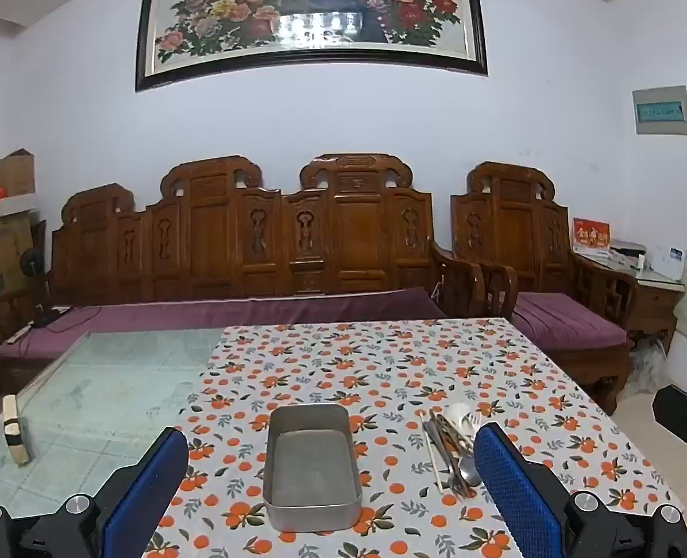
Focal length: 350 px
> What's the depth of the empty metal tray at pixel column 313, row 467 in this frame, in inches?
That's 18.1 inches.
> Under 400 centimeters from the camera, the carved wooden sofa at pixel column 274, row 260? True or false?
True
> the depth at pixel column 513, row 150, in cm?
Roughly 161.7 centimeters.
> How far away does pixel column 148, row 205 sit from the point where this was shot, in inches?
I'd estimate 62.7 inches.
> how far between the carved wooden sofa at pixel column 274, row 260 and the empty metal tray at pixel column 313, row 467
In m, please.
That's roughly 1.237 meters.
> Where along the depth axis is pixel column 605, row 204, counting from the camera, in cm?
Roughly 164.8 centimeters.
